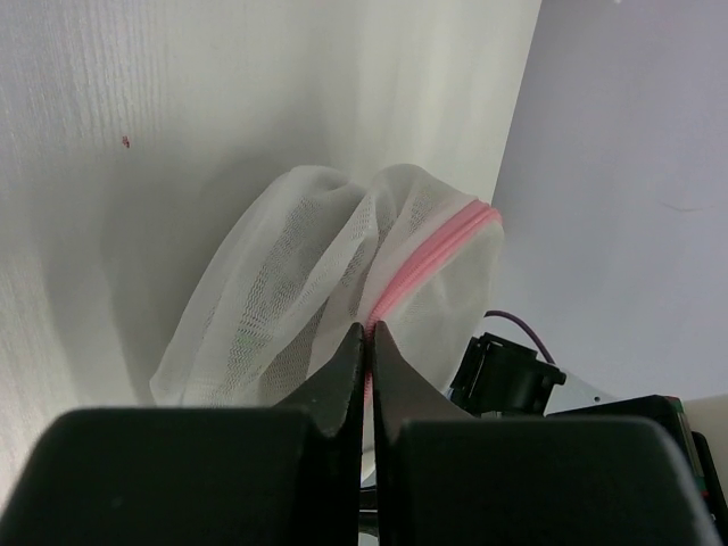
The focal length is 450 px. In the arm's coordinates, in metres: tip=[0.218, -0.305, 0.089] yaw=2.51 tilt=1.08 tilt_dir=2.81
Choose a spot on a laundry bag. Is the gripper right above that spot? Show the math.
Laundry bag: pixel (330, 253)
Going straight down, the gripper lands at: (266, 293)
Offset right in the image ~ 0.018 m
Offset up in the image ~ 0.013 m
Image right, in the arm's axes = (cos(yaw), sin(yaw)) = (cos(2.51), sin(2.51)) = (-0.807, 0.590)
Image up, in the arm's axes = (-sin(yaw), cos(yaw)) = (-0.590, -0.807)
Move = offset right * image right + offset up * image up = 0.018 * (-0.807, 0.590) + 0.013 * (-0.590, -0.807) = (-0.022, 0.000) m
Target = tip + move = (0.218, -0.305) + (-0.022, 0.000) = (0.196, -0.305) m
Distance to move = sqrt((-0.022)**2 + 0.000**2) = 0.022 m
Lined up (within 0.02 m)? 0.022 >= 0.02, so no
